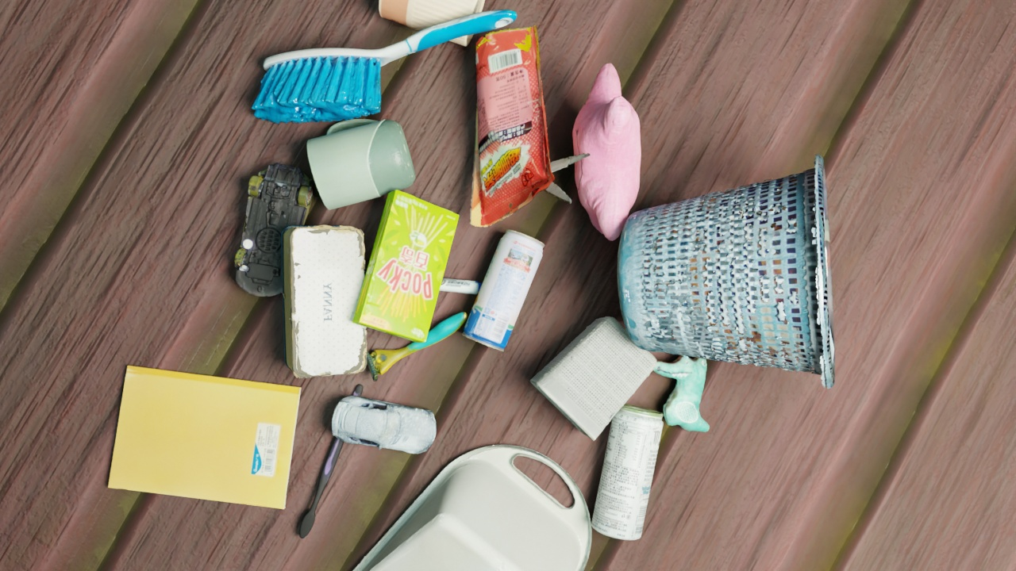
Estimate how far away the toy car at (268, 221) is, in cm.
84.9
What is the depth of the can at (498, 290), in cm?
84.6
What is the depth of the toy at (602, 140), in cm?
81.2
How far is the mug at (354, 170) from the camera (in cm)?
84.2
